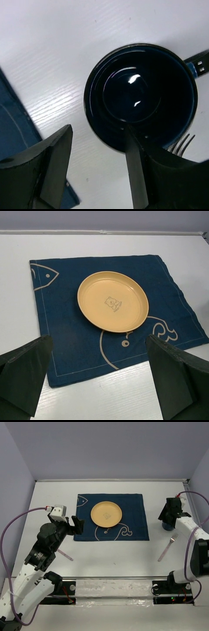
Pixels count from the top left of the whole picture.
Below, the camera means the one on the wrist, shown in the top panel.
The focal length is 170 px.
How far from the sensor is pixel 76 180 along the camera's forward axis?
0.807ft

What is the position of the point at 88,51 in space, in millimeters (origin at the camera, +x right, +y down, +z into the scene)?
(-21, -69, 224)

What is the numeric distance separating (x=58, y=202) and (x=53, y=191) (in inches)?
0.62

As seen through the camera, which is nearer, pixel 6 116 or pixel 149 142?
pixel 149 142

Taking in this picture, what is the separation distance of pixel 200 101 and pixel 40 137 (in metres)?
0.22

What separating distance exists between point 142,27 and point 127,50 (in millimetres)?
94

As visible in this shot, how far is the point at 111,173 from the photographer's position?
0.24m

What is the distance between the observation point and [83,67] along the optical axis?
227mm

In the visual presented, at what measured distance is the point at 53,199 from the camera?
0.299 feet

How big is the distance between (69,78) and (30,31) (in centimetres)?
7.9

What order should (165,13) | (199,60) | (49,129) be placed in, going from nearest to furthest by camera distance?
1. (199,60)
2. (165,13)
3. (49,129)

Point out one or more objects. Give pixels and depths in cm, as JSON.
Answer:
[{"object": "dark blue mug", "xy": [139, 93], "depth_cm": 20.2}]

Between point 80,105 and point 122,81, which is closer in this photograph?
point 122,81

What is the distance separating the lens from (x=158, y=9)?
0.699 ft

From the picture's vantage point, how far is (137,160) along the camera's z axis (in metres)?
0.09

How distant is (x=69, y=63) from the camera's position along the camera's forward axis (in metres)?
0.23

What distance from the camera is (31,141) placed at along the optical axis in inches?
9.50

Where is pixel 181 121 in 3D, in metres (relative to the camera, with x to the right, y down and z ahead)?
(0.069, 0.015, 0.154)
